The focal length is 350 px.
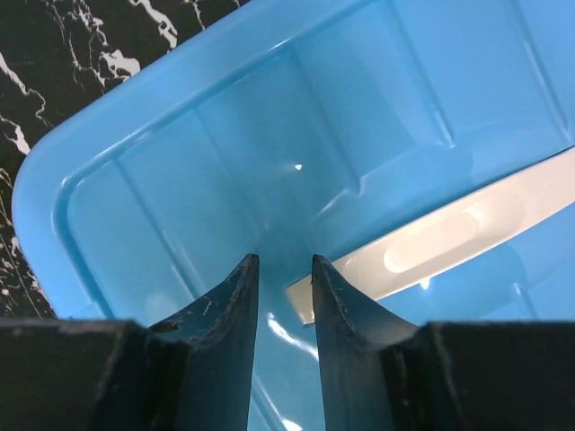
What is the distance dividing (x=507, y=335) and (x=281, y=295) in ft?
0.417

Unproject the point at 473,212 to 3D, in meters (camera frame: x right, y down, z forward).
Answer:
(0.075, -0.003, 0.145)

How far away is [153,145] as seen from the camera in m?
0.148

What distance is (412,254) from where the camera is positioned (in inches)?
5.87

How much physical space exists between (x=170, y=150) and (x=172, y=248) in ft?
0.138

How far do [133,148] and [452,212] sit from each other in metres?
0.136

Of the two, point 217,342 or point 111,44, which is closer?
point 217,342

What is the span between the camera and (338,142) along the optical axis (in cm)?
14.3

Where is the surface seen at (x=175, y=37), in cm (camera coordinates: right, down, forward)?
(-10.4, -16.4, 31.4)

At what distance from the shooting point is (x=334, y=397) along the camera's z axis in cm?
8.3

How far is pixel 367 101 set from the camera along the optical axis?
0.139 meters

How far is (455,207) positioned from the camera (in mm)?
145

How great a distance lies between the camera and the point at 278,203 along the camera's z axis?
0.149 metres

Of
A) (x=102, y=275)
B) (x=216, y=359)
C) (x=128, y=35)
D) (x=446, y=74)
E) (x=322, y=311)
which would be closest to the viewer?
(x=216, y=359)

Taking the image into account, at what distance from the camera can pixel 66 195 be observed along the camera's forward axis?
0.150 metres

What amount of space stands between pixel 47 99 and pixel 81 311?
268 mm

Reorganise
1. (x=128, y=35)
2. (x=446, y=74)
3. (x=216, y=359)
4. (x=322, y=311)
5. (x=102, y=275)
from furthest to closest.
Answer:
(x=128, y=35) → (x=102, y=275) → (x=446, y=74) → (x=322, y=311) → (x=216, y=359)

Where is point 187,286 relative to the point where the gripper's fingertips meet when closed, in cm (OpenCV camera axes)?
(-4.4, 1.1, 0.7)

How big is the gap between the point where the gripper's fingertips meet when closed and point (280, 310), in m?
0.023

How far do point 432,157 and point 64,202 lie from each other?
157 millimetres

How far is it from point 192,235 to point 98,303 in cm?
5.3

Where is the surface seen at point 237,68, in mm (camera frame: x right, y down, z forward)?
(-21, -59, 138)

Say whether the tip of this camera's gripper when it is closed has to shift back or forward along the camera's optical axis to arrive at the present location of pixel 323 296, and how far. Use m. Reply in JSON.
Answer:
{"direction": "back", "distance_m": 0.046}

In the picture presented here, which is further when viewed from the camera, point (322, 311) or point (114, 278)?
point (114, 278)

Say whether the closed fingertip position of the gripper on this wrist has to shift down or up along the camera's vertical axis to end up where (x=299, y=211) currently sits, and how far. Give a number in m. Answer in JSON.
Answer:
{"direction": "up", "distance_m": 0.023}

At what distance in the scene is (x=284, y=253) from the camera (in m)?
0.153

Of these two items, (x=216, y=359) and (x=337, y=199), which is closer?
(x=216, y=359)
